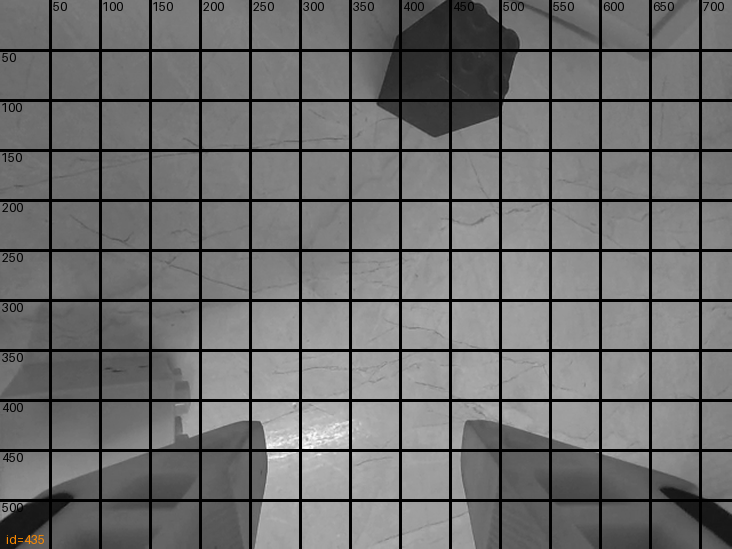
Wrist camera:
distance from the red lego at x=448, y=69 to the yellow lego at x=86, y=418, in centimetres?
A straight line from the red lego at x=448, y=69 to the yellow lego at x=86, y=418 would be 14.9 cm long.
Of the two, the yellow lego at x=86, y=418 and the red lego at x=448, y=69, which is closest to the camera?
Of the yellow lego at x=86, y=418 and the red lego at x=448, y=69, nearest the camera position is the yellow lego.
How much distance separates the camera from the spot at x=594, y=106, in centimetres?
The distance between the camera and the spot at x=594, y=106 comes out to 24.8 cm.
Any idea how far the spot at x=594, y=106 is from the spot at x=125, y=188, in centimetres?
Measured in 3D, the distance from the spot at x=594, y=106 to the spot at x=125, y=188 is 24.1 cm.
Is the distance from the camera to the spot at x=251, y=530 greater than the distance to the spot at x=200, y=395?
No.
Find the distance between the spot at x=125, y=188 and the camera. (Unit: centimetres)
Seen from the camera, the spot at x=125, y=188 lies at a depth of 14.0 cm.
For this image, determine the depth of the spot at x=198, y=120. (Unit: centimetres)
The distance between the lens and the spot at x=198, y=120 is 14.9 cm.
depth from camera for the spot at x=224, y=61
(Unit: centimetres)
Seen from the camera, the spot at x=224, y=61 lies at a depth of 15.2 cm.
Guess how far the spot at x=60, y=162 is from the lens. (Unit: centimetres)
Measured from the camera, the spot at x=60, y=162 is 13.1 cm away.
